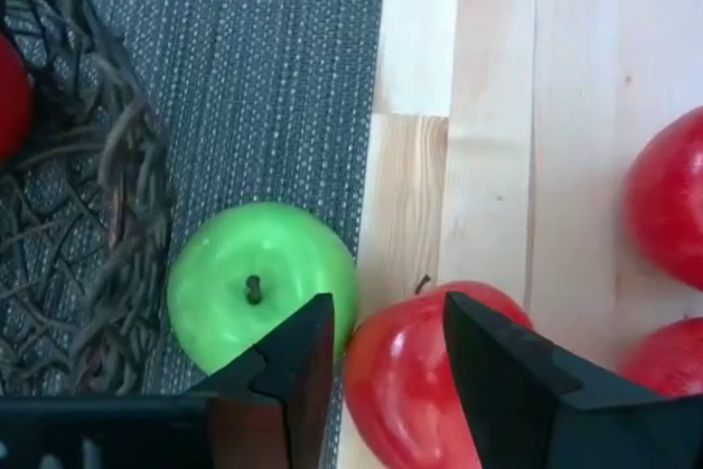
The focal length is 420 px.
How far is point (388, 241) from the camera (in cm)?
22.4
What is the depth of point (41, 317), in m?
0.23
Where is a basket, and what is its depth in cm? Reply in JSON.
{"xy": [48, 226], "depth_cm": 23.7}
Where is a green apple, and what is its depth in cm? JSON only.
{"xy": [264, 258], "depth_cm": 16.2}
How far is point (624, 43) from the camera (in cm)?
23.0
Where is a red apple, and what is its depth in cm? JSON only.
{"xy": [401, 395], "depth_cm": 15.1}
